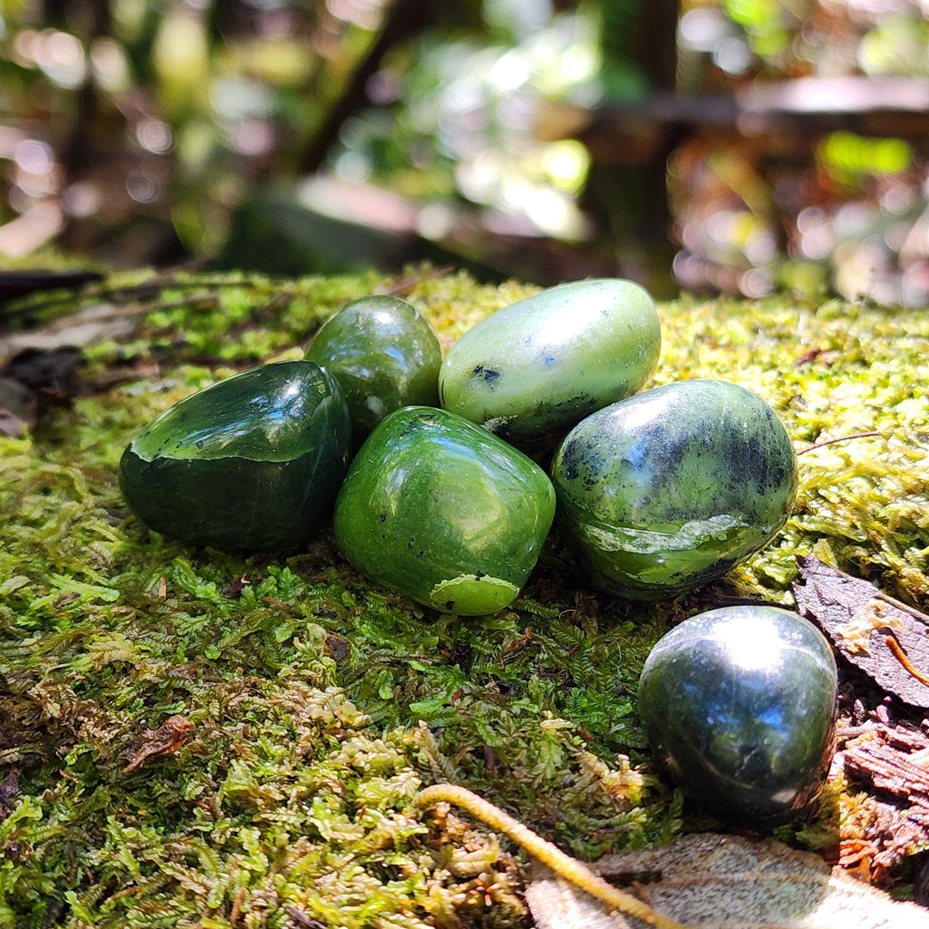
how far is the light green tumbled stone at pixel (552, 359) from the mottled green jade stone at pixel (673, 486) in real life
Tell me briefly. Close to 2.5 centimetres.
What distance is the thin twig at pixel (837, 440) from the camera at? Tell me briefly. It's 18.0 centimetres away.
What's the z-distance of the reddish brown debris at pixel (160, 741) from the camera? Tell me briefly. Approximately 14.6 centimetres.
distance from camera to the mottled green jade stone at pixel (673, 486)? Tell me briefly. 15.3 centimetres, roughly.
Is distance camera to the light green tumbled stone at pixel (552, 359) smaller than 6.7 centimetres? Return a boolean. False
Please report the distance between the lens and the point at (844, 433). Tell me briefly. 18.2 centimetres from the camera.
